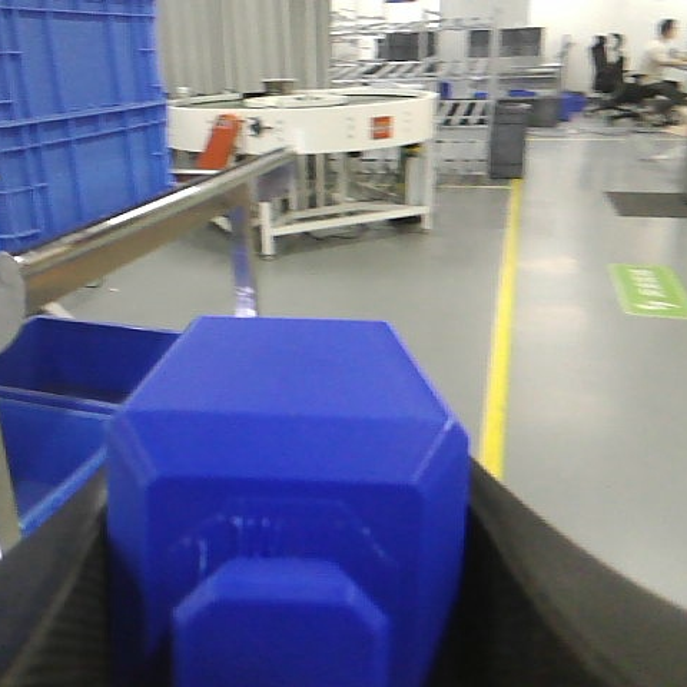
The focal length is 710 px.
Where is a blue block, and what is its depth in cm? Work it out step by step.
Pixel: (276, 437)
Edge pixels: (111, 490), (464, 508)
Size in pixels = sqrt((464 - 111)^2 + (508 - 490)^2) = 353 px
Actual size: about 4.4 cm
Depth = focal length * actual size / size in pixels = 710 * 4.4 / 353 = 8.8 cm
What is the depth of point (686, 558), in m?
1.628
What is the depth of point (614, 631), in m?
0.065
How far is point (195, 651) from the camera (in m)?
0.078
